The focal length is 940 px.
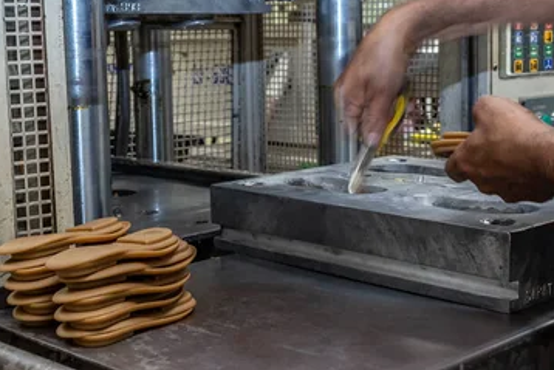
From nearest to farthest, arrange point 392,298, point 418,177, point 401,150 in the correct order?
point 392,298
point 418,177
point 401,150

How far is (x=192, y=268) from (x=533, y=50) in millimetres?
1038

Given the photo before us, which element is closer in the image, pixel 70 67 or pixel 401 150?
pixel 70 67

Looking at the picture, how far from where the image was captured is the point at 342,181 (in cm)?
145

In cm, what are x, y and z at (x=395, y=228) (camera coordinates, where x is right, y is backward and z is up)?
(15, -120, -6)

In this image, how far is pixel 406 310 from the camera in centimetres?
114

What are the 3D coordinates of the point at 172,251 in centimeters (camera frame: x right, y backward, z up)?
(-12, -112, -8)

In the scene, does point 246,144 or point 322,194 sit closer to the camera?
point 322,194

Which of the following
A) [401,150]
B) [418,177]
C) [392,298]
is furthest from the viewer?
[401,150]

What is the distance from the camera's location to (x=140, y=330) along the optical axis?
1085 millimetres

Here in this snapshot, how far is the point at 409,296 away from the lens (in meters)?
1.20

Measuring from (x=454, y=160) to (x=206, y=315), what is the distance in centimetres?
35

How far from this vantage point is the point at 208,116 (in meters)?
2.30

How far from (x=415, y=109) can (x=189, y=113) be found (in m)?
0.57

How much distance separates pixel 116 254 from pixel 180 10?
0.60 meters

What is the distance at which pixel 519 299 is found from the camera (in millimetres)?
1102

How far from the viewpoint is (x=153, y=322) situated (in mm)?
1090

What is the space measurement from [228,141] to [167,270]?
3.97ft

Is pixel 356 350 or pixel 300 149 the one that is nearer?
pixel 356 350

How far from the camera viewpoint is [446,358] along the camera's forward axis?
0.96 metres

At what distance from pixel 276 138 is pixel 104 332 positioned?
4.22 feet

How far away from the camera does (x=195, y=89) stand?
7.47ft

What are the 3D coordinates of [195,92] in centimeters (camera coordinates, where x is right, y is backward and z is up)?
(-20, -228, 22)
